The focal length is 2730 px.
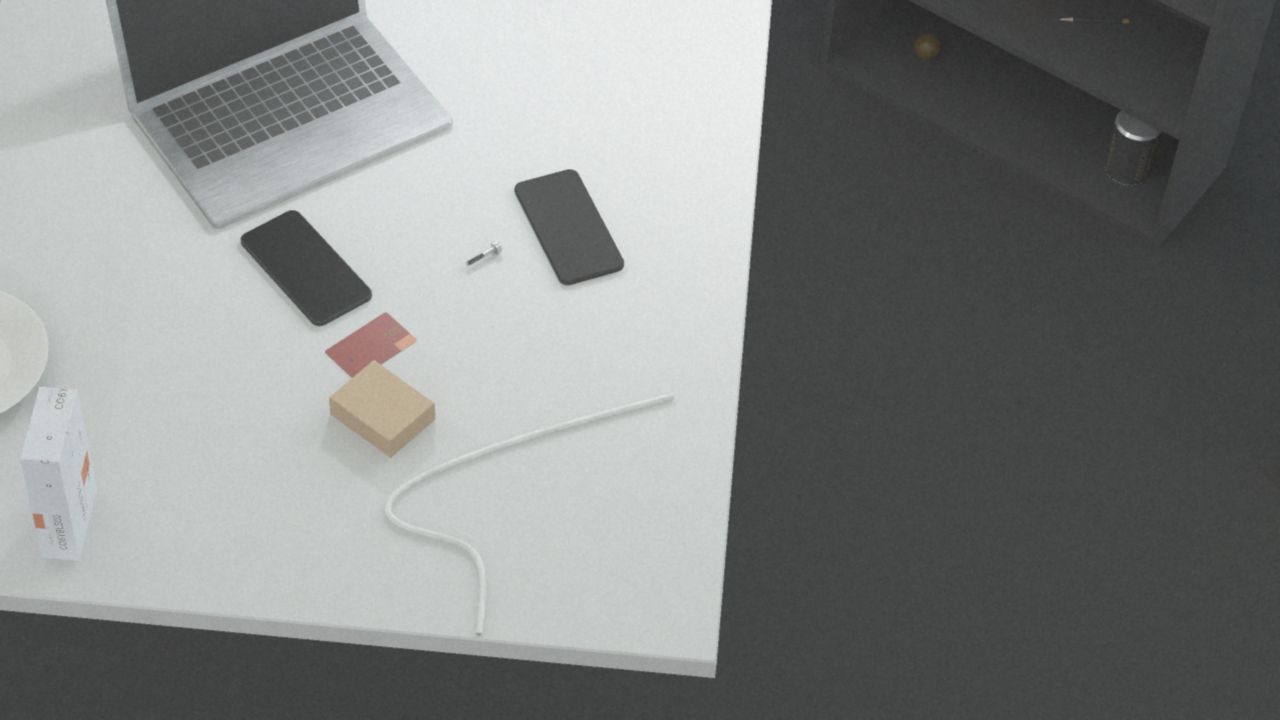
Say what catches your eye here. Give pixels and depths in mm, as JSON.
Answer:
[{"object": "phone", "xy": [569, 227], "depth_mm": 3042}, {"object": "bolt", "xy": [493, 248], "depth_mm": 3015}]

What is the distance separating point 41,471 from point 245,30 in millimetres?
720

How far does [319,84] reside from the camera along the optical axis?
10.371 feet

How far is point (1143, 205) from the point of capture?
14.152ft

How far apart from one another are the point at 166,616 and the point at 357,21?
843 millimetres

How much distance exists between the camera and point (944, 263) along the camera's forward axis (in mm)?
4237

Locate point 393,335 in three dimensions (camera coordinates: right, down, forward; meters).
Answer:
(-0.265, -0.026, 2.943)

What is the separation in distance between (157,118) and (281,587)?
662 mm

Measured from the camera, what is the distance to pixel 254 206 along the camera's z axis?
303.9 centimetres

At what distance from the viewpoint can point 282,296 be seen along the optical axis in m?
2.973

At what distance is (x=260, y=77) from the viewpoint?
316.5 cm

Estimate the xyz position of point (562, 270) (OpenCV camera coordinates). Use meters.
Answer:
(-0.085, -0.098, 3.001)

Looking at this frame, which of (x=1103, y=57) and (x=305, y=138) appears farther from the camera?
(x=1103, y=57)

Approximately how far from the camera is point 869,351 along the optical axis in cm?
411.9

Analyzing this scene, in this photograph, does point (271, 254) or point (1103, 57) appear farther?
point (1103, 57)

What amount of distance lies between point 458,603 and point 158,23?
0.794m

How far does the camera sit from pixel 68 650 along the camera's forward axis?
146.82 inches

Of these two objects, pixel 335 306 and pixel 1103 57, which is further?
pixel 1103 57
